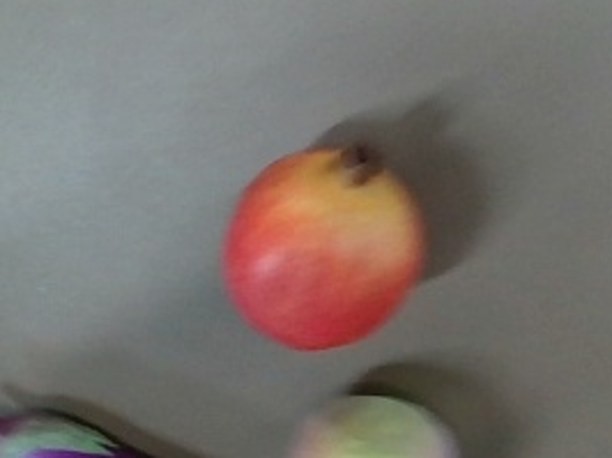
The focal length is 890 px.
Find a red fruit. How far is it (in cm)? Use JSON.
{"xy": [325, 247], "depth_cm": 33.3}
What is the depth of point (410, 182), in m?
0.38
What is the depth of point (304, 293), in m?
0.33
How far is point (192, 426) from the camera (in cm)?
44.5
